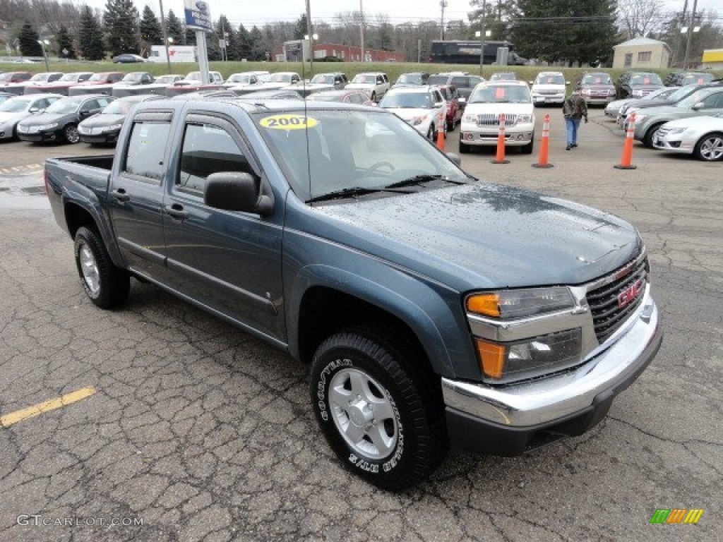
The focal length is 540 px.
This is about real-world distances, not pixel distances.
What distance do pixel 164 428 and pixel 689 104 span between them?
1517 cm

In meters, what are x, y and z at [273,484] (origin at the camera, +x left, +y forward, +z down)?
(0.44, 2.68, 1.07)

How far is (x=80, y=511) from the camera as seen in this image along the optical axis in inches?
99.8

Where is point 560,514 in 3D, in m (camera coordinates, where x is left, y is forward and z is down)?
(-0.91, 2.46, 1.11)

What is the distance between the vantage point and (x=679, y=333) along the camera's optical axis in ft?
13.6

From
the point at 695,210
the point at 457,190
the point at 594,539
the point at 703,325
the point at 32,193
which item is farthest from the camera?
the point at 32,193

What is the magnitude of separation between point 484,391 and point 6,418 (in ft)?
9.70

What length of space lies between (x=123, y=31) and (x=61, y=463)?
83203 millimetres

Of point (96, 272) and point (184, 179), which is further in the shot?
point (96, 272)

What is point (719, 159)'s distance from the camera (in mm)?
12375

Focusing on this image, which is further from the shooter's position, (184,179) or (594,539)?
(184,179)

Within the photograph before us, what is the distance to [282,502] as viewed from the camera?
8.40 ft

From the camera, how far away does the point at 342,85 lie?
2808cm

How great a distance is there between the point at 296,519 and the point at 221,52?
74.6 metres

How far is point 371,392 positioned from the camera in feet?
8.48

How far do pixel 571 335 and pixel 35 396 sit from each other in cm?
334

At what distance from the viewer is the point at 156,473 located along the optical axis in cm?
278

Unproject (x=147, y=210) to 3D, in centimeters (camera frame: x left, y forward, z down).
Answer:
(154, 385, -43)

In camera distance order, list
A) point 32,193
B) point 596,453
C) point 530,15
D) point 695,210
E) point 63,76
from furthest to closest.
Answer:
point 530,15, point 63,76, point 32,193, point 695,210, point 596,453

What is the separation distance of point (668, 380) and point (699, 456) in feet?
2.58

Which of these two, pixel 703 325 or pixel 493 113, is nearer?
pixel 703 325

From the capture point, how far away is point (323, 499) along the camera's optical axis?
8.47ft

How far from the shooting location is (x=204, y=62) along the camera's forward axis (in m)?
20.7
